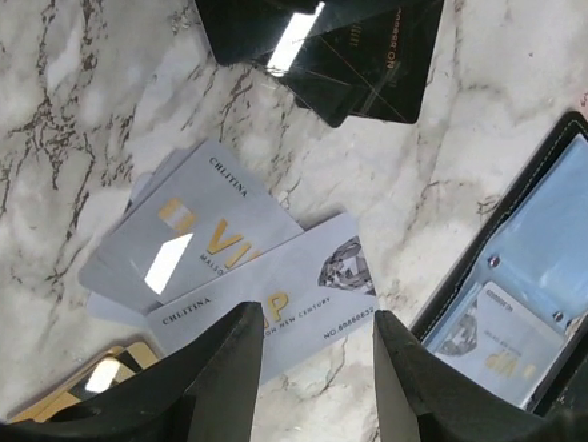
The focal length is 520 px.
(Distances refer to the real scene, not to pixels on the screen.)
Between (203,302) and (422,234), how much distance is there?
0.100 m

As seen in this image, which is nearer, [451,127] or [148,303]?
[148,303]

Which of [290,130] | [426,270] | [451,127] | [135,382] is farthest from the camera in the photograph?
[426,270]

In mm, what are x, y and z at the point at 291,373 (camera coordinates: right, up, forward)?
(-1, -67, 226)

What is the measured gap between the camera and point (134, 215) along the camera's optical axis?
175 mm

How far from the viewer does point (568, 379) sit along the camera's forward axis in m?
0.322

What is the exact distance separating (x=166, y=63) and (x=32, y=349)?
104 millimetres

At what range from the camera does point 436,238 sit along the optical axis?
23.3 centimetres

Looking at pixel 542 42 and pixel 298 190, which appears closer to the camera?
pixel 298 190

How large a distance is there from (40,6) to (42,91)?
0.023m

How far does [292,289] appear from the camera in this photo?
20.6 cm

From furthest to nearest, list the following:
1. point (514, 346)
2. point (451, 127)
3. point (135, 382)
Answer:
point (514, 346) > point (451, 127) > point (135, 382)

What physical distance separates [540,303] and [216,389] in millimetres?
227

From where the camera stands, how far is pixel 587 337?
32.2cm

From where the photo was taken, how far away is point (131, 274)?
0.181m

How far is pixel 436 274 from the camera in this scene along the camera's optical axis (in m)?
0.240

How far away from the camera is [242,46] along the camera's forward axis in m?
0.173

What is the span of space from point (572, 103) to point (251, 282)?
0.172 m

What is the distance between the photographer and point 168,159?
0.176 m

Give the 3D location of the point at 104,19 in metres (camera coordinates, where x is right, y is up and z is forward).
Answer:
(-0.054, 0.057, 0.158)

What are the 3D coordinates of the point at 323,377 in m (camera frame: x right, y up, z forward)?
(0.013, -0.071, 0.233)

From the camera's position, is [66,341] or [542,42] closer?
[66,341]

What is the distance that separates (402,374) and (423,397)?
10 millimetres
